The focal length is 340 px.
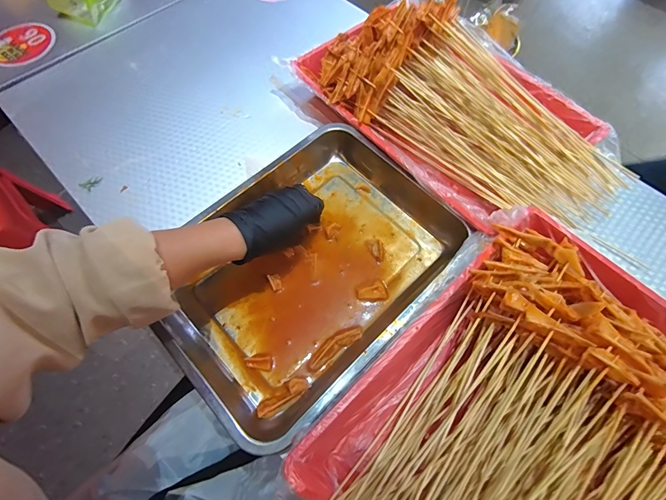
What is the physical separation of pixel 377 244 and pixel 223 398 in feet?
0.832

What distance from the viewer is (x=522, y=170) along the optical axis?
45.8 cm

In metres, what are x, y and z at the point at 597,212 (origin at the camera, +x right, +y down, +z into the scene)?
(0.369, -0.052, 0.476)

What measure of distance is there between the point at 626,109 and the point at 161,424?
1907mm

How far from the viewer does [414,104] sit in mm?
480

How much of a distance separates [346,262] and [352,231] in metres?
0.048

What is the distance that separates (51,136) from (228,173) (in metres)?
0.293

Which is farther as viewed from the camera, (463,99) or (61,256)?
(463,99)

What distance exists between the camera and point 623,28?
164.4 centimetres

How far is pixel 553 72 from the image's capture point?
1538mm

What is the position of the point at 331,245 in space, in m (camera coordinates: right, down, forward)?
(-0.002, -0.006, 0.449)

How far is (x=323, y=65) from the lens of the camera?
1.620 feet

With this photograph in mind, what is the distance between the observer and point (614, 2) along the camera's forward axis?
5.670 ft

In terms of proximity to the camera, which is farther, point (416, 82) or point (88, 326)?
point (416, 82)

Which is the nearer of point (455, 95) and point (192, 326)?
point (192, 326)

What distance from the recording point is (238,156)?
51.3 cm

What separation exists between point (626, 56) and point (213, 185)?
6.613ft

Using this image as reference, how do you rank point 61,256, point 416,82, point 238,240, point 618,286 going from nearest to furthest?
point 61,256 < point 238,240 < point 618,286 < point 416,82

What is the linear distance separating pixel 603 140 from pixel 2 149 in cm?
169.9

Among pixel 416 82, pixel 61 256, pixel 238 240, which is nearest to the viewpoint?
pixel 61 256

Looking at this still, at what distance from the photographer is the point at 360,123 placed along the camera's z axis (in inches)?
18.43

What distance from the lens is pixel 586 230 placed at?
1.531 ft

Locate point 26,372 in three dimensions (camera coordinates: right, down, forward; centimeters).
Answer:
(-20.5, 8.1, 22.8)
